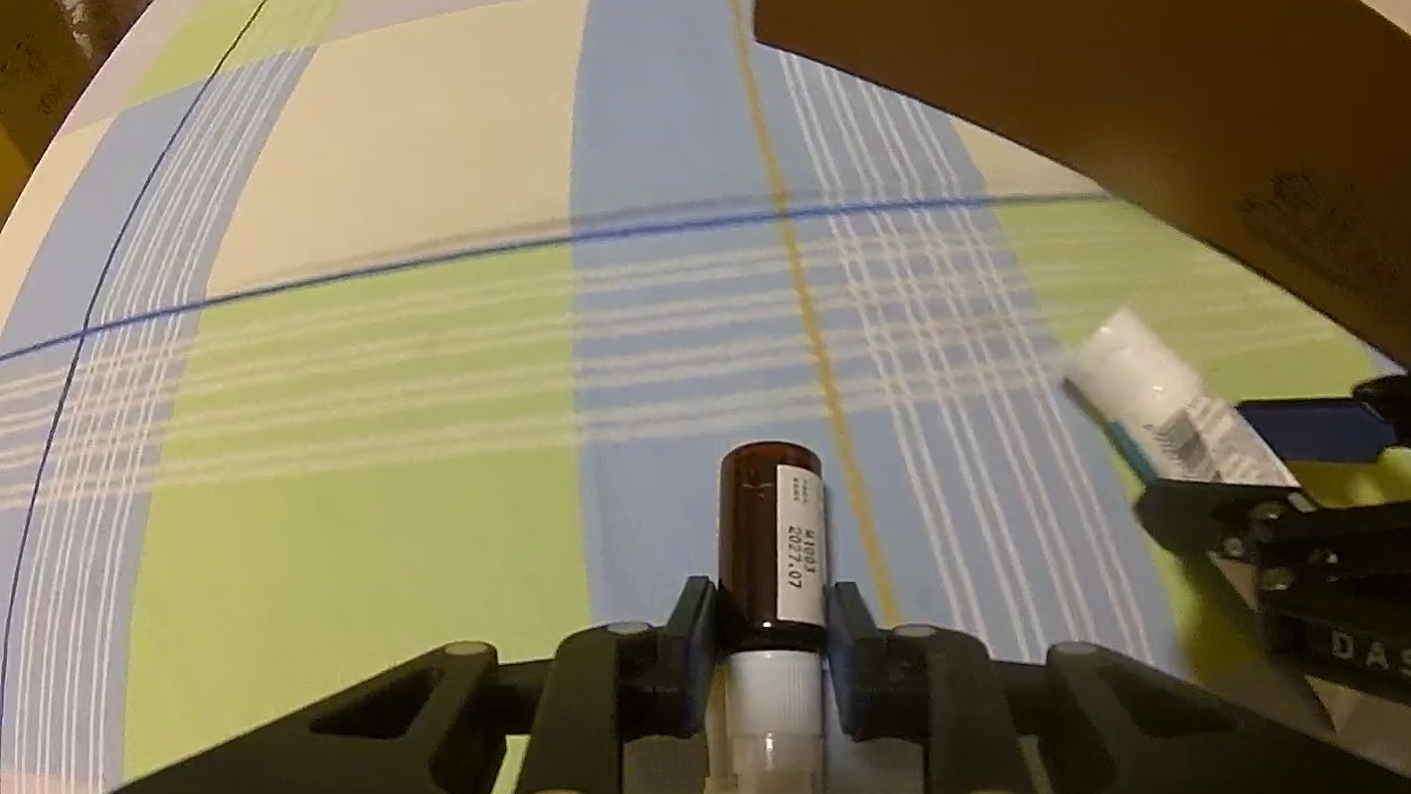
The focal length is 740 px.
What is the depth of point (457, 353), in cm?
20.4
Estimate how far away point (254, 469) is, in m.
0.18
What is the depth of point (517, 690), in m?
0.09
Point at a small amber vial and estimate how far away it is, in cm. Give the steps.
Position in the image: (771, 484)
Edges: (719, 547), (825, 547)
Apparent size = 825 - 719 = 106 px
True size: about 2.2 cm
Distance from the camera = focal length * true size / apparent size = 740 * 2.2 / 106 = 15.4 cm
